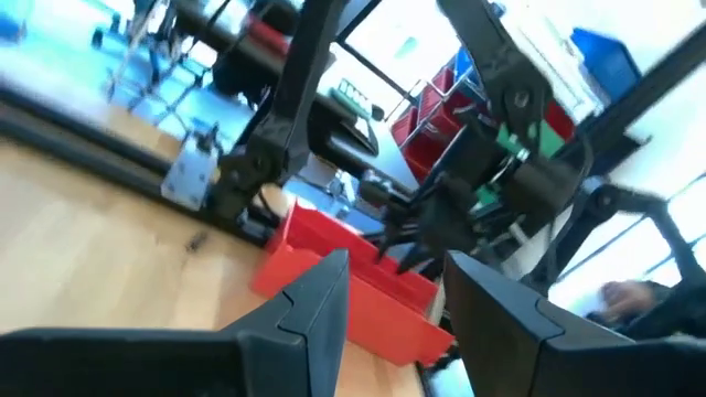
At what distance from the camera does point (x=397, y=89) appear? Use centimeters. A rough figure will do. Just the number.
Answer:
287
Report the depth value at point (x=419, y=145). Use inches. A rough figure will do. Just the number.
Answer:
84
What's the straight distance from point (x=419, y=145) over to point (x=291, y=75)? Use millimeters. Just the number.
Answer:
1767
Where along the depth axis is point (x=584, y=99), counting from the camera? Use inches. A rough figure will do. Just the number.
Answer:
98
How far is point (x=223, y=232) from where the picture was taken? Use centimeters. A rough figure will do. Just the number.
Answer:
49
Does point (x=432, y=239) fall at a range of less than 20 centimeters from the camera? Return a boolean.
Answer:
false
